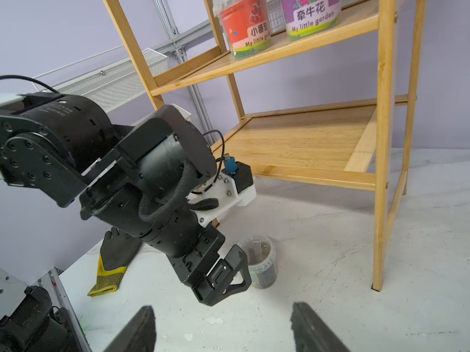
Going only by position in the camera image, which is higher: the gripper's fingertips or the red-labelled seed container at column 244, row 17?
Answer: the red-labelled seed container at column 244, row 17
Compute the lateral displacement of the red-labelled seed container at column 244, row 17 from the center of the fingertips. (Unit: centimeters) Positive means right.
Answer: +2.4
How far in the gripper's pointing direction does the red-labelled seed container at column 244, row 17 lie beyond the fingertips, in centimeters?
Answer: 25.9
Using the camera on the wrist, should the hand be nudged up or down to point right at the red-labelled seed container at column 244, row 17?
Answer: up
